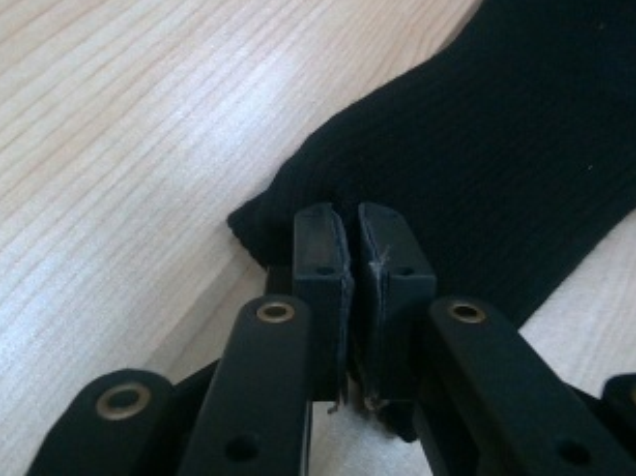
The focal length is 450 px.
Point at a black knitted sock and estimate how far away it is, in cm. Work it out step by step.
Location: (514, 143)
Opposite edges: (436, 56), (593, 245)
Span in the image = √((593 - 436)² + (245 - 56)²) = 246 px
Physical span ≈ 7.7 cm
Depth = focal length × physical span / span in the image = 450 × 7.7 / 246 = 14.1 cm
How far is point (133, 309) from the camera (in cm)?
11.5
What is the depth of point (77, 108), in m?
0.13
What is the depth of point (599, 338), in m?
0.13
